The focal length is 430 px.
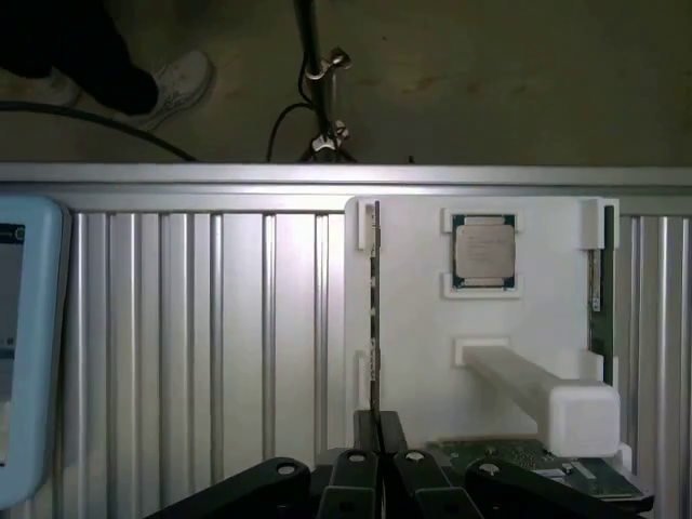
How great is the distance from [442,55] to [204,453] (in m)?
1.190

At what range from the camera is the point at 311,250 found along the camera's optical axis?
0.322m

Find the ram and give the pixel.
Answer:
(373, 303)

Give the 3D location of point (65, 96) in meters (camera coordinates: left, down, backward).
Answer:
(0.723, -0.434, -1.088)

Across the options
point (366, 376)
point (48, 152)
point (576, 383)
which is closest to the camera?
point (576, 383)

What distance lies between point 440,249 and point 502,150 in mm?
980

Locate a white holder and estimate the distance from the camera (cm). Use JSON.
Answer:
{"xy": [416, 323], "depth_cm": 31.5}

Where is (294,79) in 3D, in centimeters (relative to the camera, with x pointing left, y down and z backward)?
(13.9, -51.0, -116.7)

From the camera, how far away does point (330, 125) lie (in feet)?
2.425

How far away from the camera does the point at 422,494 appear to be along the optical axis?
0.089 metres

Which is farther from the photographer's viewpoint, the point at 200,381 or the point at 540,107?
the point at 540,107

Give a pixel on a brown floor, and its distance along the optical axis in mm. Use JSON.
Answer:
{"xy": [487, 87], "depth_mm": 1181}

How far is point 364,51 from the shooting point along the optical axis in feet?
3.858

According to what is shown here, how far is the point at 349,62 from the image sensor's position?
0.498 metres

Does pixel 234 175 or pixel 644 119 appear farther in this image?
pixel 644 119

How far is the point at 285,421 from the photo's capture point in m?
0.320

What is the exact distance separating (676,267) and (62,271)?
0.456m

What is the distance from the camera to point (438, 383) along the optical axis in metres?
0.315

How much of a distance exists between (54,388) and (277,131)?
3.186ft

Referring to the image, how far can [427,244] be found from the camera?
0.315m
